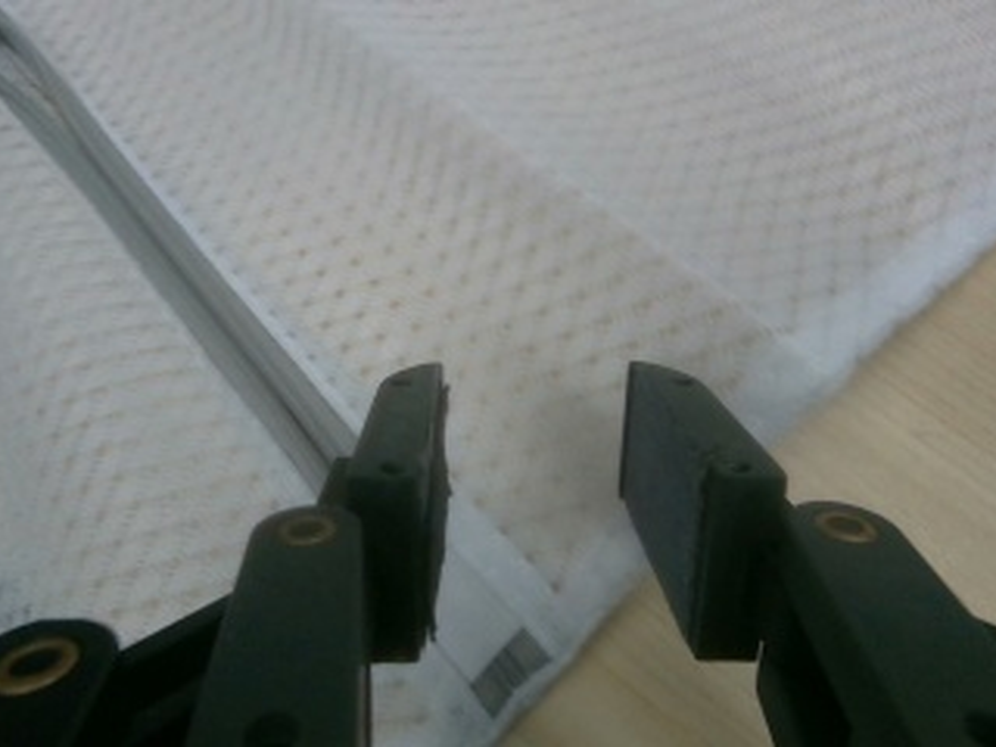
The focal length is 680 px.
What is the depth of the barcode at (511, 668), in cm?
11.8
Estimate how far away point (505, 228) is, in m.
0.168
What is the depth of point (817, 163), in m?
0.169
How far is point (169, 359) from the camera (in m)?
0.165
